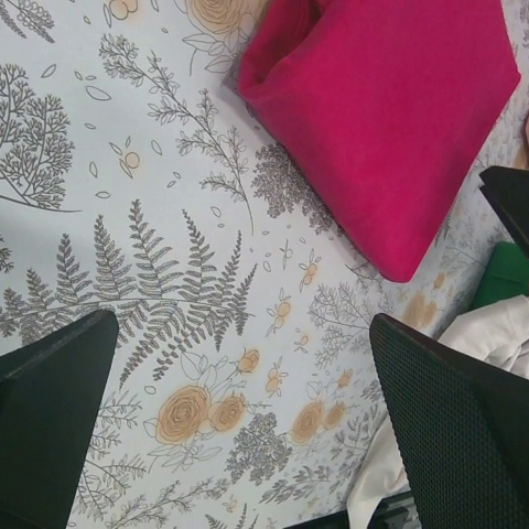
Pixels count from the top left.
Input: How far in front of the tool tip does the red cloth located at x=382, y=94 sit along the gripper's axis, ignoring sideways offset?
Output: 0.161m
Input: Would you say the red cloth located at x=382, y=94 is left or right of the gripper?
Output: Right
